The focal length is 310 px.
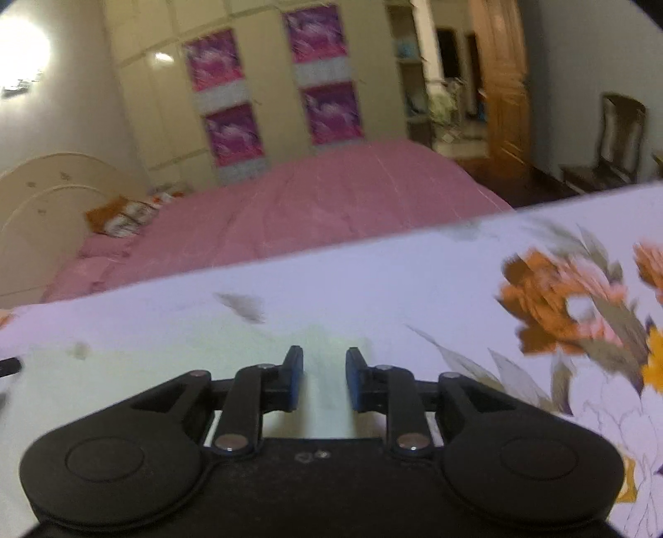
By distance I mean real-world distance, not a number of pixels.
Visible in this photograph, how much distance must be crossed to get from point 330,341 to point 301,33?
2.27 metres

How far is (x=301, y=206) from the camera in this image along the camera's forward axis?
1082 millimetres

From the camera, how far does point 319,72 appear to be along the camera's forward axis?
180.3 cm

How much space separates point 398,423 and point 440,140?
13.941ft

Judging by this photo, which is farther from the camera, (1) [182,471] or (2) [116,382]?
(2) [116,382]

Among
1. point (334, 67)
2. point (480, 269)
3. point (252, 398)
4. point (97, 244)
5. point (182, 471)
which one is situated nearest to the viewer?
point (182, 471)

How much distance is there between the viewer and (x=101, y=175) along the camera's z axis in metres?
1.47

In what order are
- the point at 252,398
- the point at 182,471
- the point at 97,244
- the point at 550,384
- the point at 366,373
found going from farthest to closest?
the point at 97,244 → the point at 550,384 → the point at 366,373 → the point at 252,398 → the point at 182,471

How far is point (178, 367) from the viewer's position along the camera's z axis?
0.598ft

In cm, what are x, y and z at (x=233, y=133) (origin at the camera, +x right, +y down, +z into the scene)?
(-68.7, -110.2, 201.5)

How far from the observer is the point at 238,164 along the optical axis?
85.17 inches

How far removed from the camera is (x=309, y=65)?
1766mm

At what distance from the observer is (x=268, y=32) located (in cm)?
157.8

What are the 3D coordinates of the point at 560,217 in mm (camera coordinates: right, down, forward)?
(253, -71, 258)

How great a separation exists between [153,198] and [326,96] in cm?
142.7

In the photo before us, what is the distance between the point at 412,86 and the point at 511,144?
3.451 ft

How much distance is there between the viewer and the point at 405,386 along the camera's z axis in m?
0.09

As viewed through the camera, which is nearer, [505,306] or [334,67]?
[505,306]

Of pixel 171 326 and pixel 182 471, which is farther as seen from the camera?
pixel 171 326

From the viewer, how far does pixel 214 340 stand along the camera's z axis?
21.2cm

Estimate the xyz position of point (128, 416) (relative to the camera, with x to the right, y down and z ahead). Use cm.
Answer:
(-4.8, 3.2, 5.7)

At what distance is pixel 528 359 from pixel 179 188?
8.078ft

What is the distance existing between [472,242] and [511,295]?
0.250 ft
